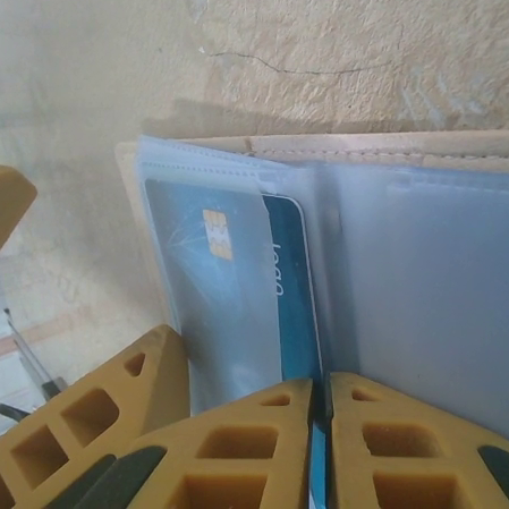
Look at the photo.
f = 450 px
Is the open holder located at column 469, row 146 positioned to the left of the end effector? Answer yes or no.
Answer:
no
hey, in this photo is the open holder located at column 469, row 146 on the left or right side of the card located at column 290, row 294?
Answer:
right
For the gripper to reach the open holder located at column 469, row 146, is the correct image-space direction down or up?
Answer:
up
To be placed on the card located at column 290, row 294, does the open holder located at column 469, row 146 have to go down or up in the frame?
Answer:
down
